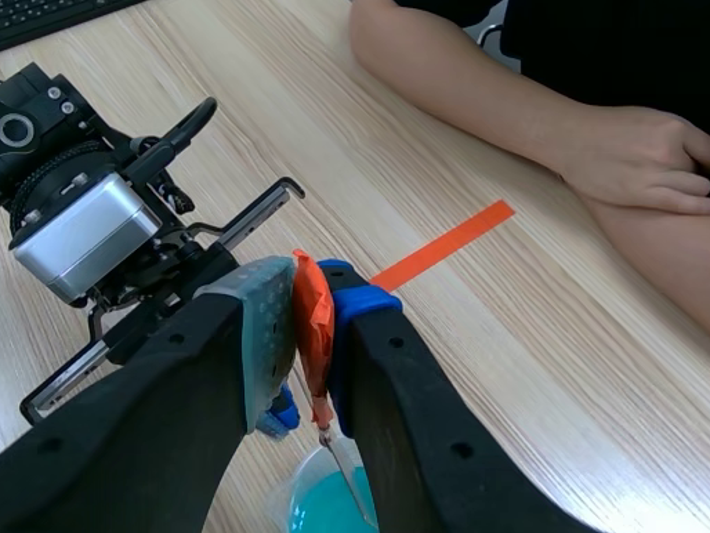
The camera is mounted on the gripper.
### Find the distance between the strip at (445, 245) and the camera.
That's 0.486 metres.

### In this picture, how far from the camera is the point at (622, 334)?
Approximately 0.440 metres.

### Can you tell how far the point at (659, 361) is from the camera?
0.428 metres or so.

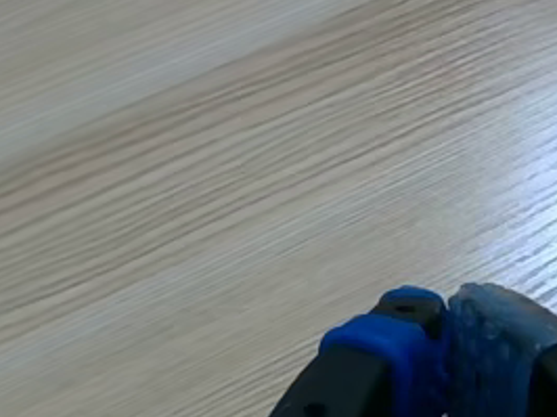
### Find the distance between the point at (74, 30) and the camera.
That's 0.363 metres.

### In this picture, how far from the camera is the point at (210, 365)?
Approximately 0.244 metres.

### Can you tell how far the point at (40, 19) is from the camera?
0.374 metres or so.

